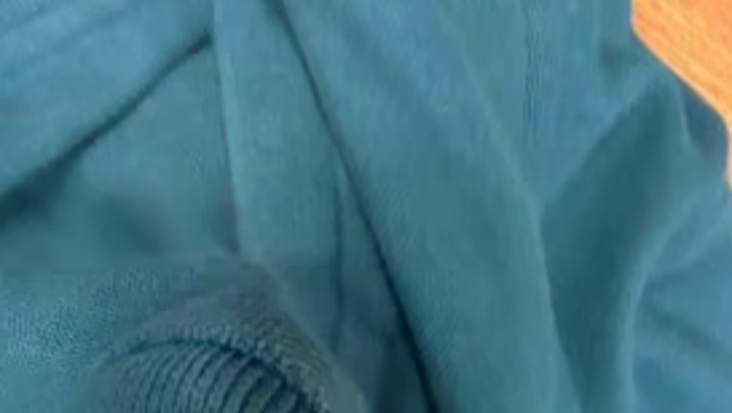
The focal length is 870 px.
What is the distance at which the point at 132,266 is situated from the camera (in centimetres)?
15.6

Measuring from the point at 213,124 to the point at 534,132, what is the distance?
0.213 ft

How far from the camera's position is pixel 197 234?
0.164 metres

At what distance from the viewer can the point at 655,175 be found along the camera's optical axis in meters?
0.197

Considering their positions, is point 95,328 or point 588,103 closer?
point 95,328

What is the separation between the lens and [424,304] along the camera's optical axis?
0.156 m

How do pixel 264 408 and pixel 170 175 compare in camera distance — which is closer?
pixel 264 408

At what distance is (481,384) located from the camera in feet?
0.538

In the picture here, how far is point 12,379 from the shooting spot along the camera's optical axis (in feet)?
0.488

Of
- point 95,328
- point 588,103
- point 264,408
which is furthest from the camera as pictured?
point 588,103

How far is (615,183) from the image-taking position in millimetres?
196

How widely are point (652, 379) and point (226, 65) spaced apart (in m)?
0.128

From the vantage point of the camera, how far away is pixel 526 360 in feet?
0.548

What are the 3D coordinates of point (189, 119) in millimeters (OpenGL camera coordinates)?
(-35, 17, -166)

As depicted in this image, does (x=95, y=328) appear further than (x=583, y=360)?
No

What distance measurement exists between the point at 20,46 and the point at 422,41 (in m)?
0.075

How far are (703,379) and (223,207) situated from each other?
0.130 meters

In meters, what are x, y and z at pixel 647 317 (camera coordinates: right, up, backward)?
(0.065, -0.026, -0.212)

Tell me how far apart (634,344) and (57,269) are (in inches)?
5.15

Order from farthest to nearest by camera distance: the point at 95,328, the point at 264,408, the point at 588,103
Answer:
the point at 588,103 > the point at 95,328 > the point at 264,408

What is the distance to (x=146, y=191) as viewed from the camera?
16.4 centimetres

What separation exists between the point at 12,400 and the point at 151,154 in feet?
0.168

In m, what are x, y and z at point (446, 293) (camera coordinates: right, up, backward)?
(0.014, -0.015, -0.156)
